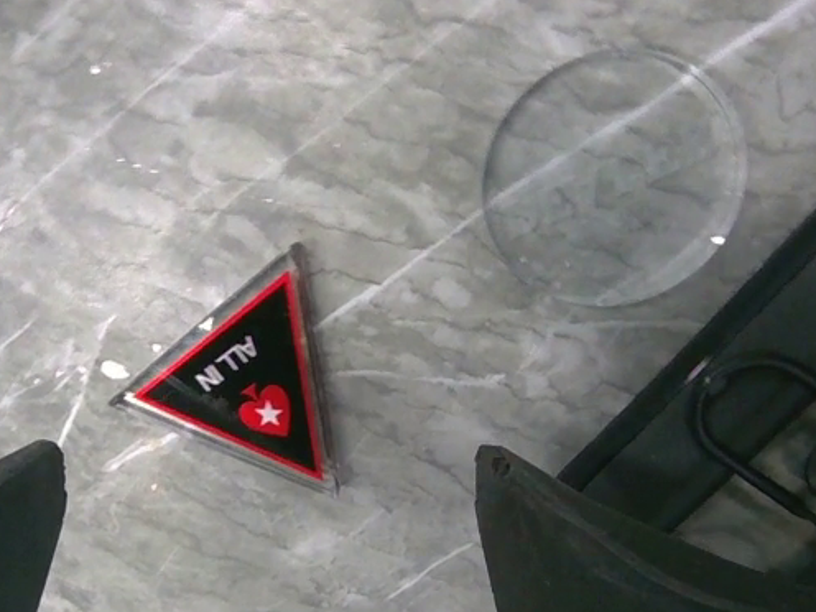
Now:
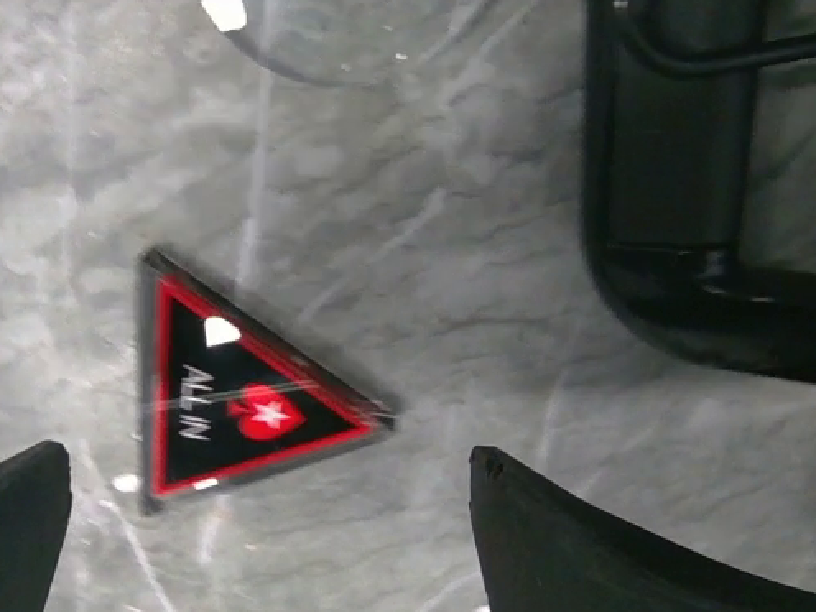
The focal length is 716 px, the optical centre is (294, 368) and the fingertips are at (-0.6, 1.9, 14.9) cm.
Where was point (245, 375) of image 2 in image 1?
[280, 376]
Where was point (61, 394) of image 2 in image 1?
[134, 273]
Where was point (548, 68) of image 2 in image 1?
[625, 367]
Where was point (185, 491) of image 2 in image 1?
[153, 410]
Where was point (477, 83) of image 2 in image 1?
[581, 338]
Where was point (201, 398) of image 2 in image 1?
[234, 365]
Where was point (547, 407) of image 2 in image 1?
[437, 559]
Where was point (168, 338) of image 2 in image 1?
[252, 308]
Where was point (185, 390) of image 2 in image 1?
[230, 351]
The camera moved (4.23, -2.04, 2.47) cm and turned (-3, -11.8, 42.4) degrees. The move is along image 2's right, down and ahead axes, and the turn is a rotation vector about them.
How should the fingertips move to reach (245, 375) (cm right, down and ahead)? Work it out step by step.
Match in image 1: (280, 376)
Lens distortion: small
With the camera's turn undone = (280, 376) rotated by (3, 11.8, -42.4) degrees = (412, 296)
Parallax in x = 412 - 245 = 167 px
Pixels from centre = 412 - 294 = 118 px
Depth = (focal length * move right - pixels from centre * move ahead) / parallax = (716 * 4.23 - 118 * 2.47) / 167 = (3028.68 - 291.46) / 167 = 2737.22 / 167 = 16.4 cm
Right of the camera = (x - centre x) * depth / focal length = (245 - 294) * 16.4 / 716 = -1.1 cm
Down from the camera = (y - centre y) * depth / focal length = (375 - 368) * 16.4 / 716 = 0.2 cm
Offset = (right, down, depth) - fingertips = (-1.1, 0.2, 16.4) - (-0.6, 1.9, 14.9) = (-0.5, -1.7, 1.5) cm
Between the fingers? no
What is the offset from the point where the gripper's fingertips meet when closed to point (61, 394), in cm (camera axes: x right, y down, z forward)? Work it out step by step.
Match in image 1: (134, 273)
Lens distortion: small
With the camera's turn undone = (134, 273) rotated by (3, 11.8, -42.4) degrees = (237, 320)
Parallax in x = 237 - 61 = 176 px
Pixels from centre = 237 - 294 = -57 px
Depth = (focal length * move right - pixels from centre * move ahead) / parallax = (716 * 4.23 - (-57) * 2.47) / 176 = (3028.68 - (-140.79)) / 176 = 3169.47 / 176 = 18.0 cm
Right of the camera = (x - centre x) * depth / focal length = (61 - 294) * 18.0 / 716 = -5.9 cm
Down from the camera = (y - centre y) * depth / focal length = (394 - 368) * 18.0 / 716 = 0.7 cm
Offset = (right, down, depth) - fingertips = (-5.9, 0.7, 18.0) - (-0.6, 1.9, 14.9) = (-5.3, -1.2, 3.1) cm
Between the fingers? no
